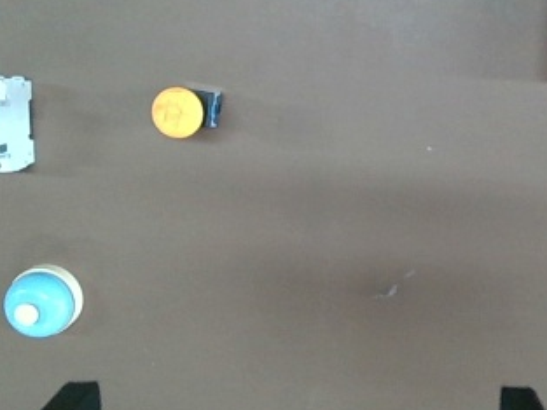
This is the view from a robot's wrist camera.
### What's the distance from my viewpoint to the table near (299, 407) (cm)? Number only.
65.1

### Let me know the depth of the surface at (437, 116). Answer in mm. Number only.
572

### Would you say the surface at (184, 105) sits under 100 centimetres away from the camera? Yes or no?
Yes.

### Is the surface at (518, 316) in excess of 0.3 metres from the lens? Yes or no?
Yes.

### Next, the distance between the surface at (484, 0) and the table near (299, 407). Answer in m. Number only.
0.407

